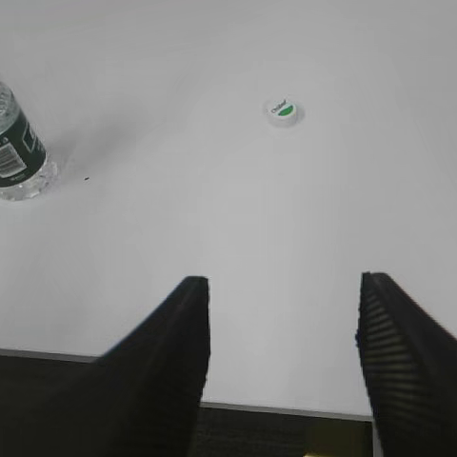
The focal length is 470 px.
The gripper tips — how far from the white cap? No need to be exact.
0.38 metres.
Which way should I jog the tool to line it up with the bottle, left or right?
Left.
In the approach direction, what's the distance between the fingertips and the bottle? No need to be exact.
0.27 metres.
